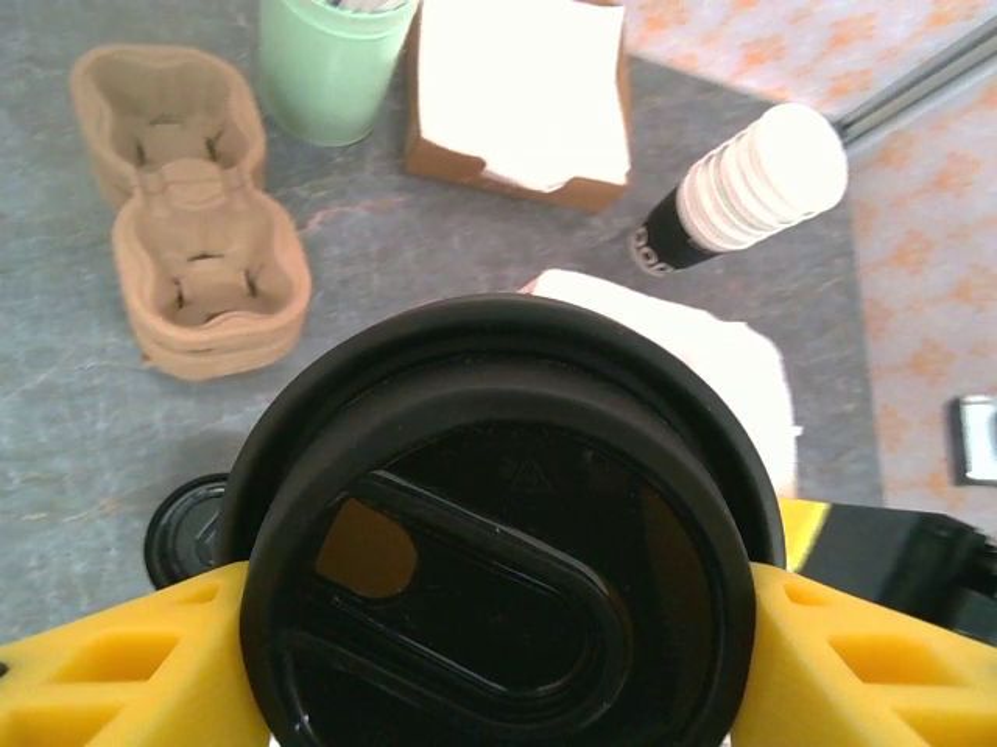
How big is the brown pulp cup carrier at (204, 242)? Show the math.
Real size ≈ 22.1 cm
Edges: (156, 48), (237, 371)
Apparent size = √((237 - 156)² + (371 - 48)²) = 333 px
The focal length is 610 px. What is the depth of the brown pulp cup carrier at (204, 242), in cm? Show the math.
Depth = focal length · real size / apparent size = 610 · 22.1 / 333 = 40.5 cm
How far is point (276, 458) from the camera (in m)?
0.09
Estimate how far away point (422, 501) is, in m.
0.08
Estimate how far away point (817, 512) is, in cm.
27.6
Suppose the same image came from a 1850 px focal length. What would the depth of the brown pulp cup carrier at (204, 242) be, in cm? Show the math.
Depth = focal length · real size / apparent size = 1850 · 22.1 / 333 = 122.8 cm
